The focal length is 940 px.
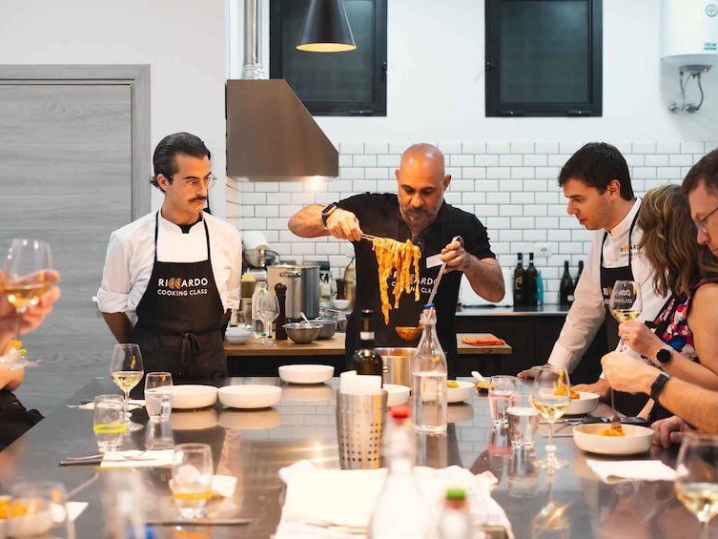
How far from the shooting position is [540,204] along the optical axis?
7.47 meters

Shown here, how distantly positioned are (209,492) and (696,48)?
6.22m

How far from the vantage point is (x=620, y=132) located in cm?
747

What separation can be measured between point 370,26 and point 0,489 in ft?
19.3

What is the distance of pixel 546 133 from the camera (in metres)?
7.46

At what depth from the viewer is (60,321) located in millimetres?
5596

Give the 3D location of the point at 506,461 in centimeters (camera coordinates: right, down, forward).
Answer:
(38, 50, 244)

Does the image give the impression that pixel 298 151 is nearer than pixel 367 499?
No

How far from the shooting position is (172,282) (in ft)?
13.8

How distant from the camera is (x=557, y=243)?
24.6 ft

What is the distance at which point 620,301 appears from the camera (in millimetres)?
2924

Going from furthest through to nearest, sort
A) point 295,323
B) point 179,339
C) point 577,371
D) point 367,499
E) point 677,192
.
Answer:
point 577,371 > point 295,323 > point 179,339 > point 677,192 > point 367,499

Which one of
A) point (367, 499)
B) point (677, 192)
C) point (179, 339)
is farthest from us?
point (179, 339)

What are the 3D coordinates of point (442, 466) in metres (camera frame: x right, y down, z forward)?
(0.21, 0.49, 2.36)

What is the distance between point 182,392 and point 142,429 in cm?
40

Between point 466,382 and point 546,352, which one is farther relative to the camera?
point 546,352

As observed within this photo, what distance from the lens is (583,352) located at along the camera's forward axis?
4.34 m

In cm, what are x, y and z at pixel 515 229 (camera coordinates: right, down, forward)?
(124, -32, 747)

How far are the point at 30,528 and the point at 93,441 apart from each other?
49.3 inches

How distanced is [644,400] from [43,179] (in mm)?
3766

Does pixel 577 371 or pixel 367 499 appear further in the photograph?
pixel 577 371

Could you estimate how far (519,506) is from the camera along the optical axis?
6.71 feet

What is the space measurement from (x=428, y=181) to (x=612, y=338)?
1099mm
